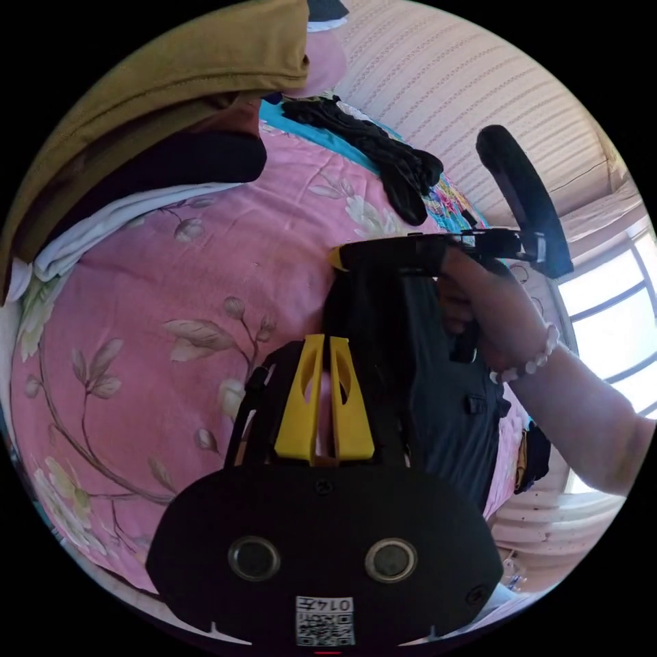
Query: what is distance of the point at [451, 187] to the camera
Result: About 34.5 inches
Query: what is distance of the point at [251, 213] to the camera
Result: About 7.2 inches
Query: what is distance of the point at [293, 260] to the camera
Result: About 7.5 inches
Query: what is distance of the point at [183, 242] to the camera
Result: About 5.5 inches
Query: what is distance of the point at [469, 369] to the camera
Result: About 12.7 inches
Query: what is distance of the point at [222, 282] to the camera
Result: About 5.9 inches
